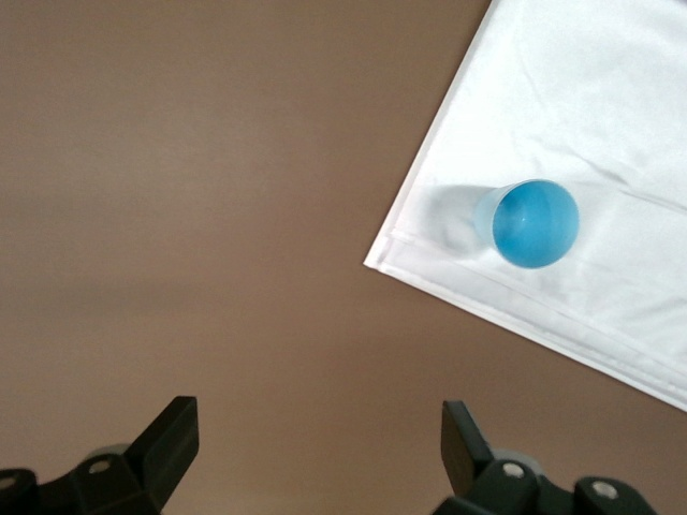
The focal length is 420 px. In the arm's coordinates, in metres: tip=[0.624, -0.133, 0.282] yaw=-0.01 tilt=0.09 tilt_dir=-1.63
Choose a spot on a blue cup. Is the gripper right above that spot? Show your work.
Blue cup: pixel (528, 219)
Where the gripper would land: (338, 274)
Error right in the image ≈ 0.192 m
Error up in the image ≈ 0.057 m
Image right, in the arm's axes = (cos(yaw), sin(yaw)) = (cos(-0.01), sin(-0.01)) = (1.000, -0.010)
Image up, in the arm's axes = (-sin(yaw), cos(yaw)) = (0.010, 1.000)
Move = error right * image right + error up * image up = 0.192 * (1.000, -0.010) + 0.057 * (0.010, 1.000) = (0.193, 0.055) m
New position = tip + move = (0.624, -0.133) + (0.193, 0.055) = (0.817, -0.078) m
Distance to move = sqrt(0.193^2 + 0.055^2) = 0.201 m
Lined up (within 0.02 m)? 0.201 >= 0.02, so no
